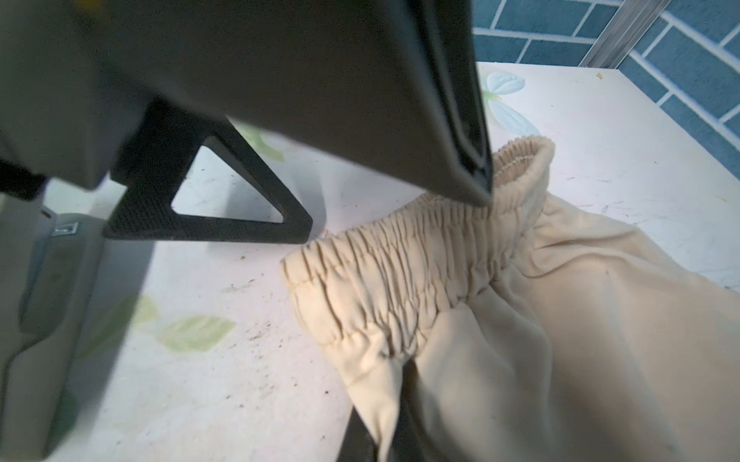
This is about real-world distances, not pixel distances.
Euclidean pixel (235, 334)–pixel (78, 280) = 77 mm
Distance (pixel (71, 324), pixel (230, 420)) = 82 mm
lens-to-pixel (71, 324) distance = 114 mm
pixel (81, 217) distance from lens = 138 mm
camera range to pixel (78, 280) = 121 mm
